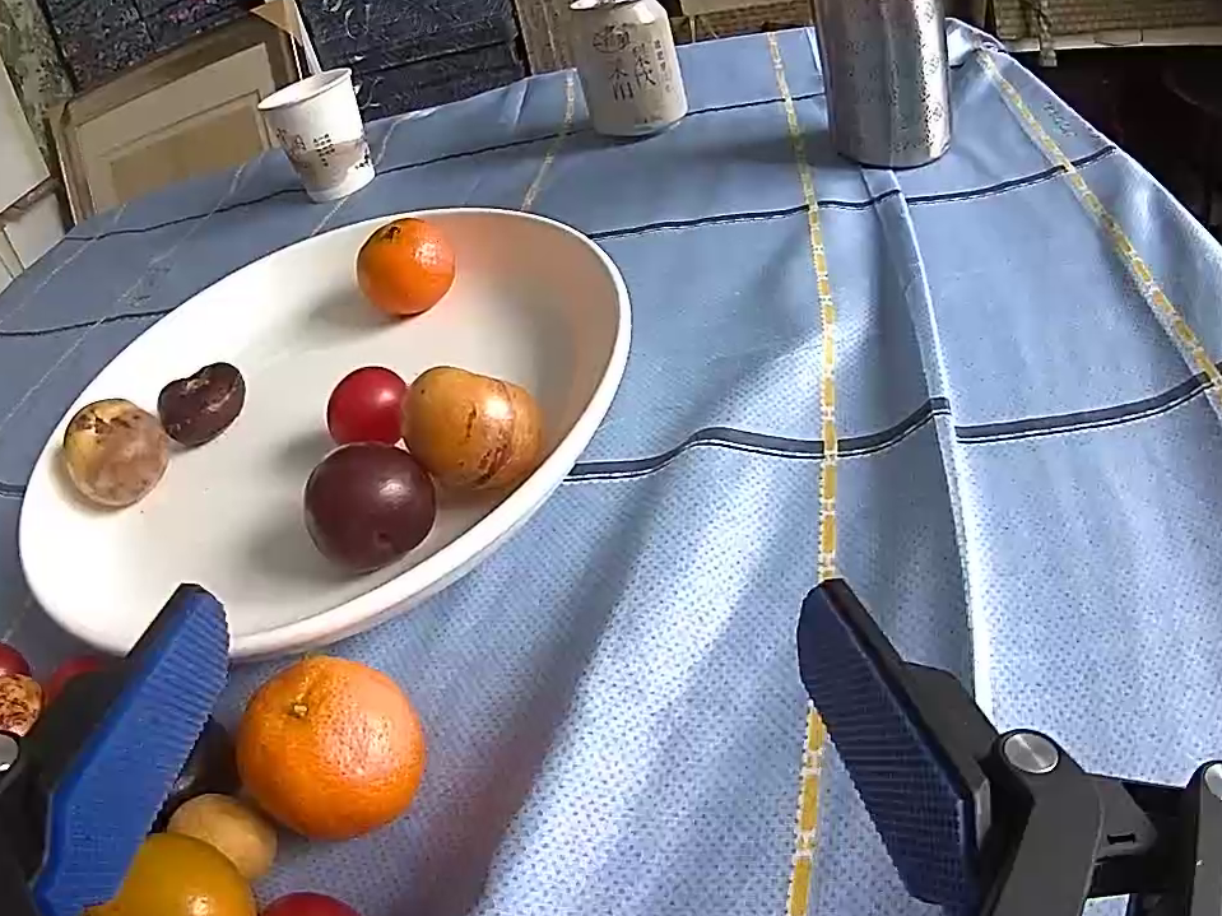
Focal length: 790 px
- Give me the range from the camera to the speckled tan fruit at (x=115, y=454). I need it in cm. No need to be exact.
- 28 cm
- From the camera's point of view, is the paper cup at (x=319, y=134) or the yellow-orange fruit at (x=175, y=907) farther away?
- the paper cup
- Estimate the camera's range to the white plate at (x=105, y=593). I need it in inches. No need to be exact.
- 10 in
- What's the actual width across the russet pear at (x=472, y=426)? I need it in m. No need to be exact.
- 0.04 m
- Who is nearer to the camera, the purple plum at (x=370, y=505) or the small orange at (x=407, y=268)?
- the purple plum
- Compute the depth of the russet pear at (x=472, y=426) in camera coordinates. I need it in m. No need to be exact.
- 0.23 m
